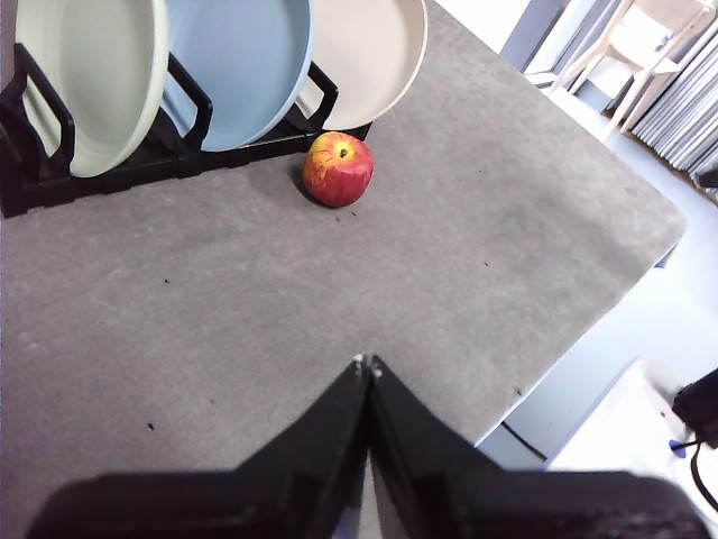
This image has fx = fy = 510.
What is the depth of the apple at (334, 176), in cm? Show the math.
Physical size ≈ 7.2 cm
Edge pixels: (324, 202), (351, 137)
Apparent size = √((351 − 324)² + (202 − 137)²) = 70 px
Depth = focal length × physical size / apparent size = 510 × 7.2 / 70 = 52.5 cm
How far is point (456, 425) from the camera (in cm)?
43.1
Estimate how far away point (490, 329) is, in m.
0.519
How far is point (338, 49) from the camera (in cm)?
60.7
